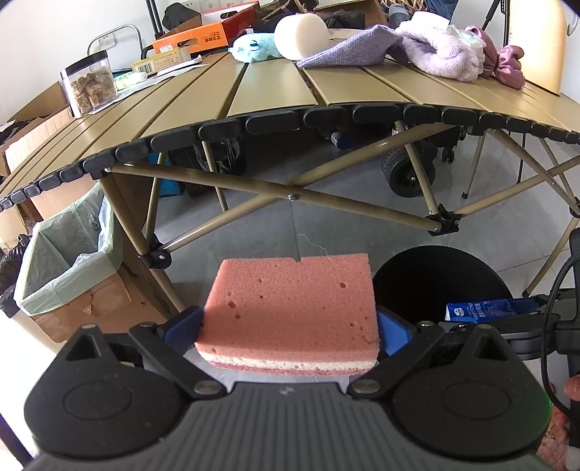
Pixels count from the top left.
Point to a slatted folding table.
(275, 86)
Give the pixel coordinates of a purple cloth.
(355, 49)
Find an orange box and give the pixel.
(206, 30)
